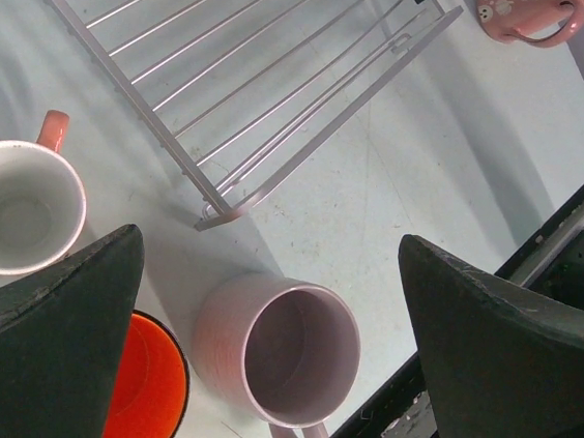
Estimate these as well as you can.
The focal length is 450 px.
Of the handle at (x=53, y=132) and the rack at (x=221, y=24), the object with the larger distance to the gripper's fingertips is the rack.
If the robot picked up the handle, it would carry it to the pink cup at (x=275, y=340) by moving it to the right in the frame.
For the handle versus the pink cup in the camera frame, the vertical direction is up.
